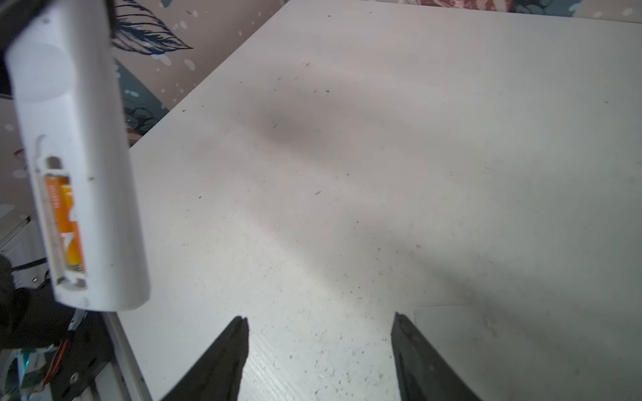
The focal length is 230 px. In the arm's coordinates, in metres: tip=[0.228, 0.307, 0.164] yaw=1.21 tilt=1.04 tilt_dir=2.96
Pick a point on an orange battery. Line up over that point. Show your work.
Orange battery: pixel (59, 187)
Spot straight below the gripper: (361, 334)
Error right in the image ≈ -0.111 m
Error up in the image ≈ 0.052 m
Image right, in the arm's axes = (cos(yaw), sin(yaw)) = (cos(1.21), sin(1.21)) = (0.353, 0.936)
Image up, in the arm's axes = (-sin(yaw), cos(yaw)) = (-0.936, 0.353)
Move = error right × image right + error up × image up = -0.111 × (0.353, 0.936) + 0.052 × (-0.936, 0.353) = (-0.088, -0.086) m
Goal = tip + move = (0.228, 0.307) + (-0.088, -0.086) = (0.140, 0.221) m
Length of the move = √((-0.088)² + (-0.086)²) = 0.123 m
Lined up before moving (within 0.02 m)? 0.123 ≥ 0.02, so no
